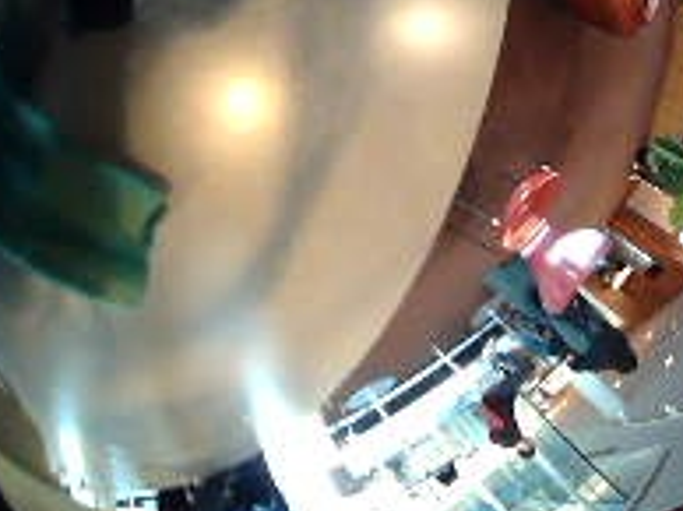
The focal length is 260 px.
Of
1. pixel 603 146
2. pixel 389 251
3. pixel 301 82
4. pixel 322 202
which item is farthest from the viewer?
pixel 603 146

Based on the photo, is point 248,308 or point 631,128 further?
point 631,128

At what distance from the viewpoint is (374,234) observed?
12.5 cm

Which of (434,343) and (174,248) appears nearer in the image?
(174,248)

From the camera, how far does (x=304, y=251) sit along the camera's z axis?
114 mm

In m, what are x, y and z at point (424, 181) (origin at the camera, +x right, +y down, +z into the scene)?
(0.038, -0.035, 0.116)

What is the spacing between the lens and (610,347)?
133.4 cm

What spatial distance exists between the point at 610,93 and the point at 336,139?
311.0 cm

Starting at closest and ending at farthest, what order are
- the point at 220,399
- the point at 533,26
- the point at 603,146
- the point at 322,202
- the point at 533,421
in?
the point at 322,202 → the point at 220,399 → the point at 533,26 → the point at 603,146 → the point at 533,421

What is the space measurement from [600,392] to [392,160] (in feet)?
20.75

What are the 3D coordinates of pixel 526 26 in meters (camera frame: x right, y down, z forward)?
(0.822, -1.082, 0.751)

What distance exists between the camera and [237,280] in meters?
0.11

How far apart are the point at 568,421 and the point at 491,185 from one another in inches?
229.67

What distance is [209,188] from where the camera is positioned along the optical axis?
8.1 cm

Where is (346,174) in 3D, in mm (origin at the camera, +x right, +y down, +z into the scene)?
(1, -31, 98)

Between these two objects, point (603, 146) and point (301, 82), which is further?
point (603, 146)

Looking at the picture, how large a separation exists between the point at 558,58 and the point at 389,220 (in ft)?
5.95

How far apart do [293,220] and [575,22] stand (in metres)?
2.03

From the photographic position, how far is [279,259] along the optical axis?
11.1cm

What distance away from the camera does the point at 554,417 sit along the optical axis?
4216mm

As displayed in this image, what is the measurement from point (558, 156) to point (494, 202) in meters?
0.80

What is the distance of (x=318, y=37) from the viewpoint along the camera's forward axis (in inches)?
2.46

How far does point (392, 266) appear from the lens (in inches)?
5.82
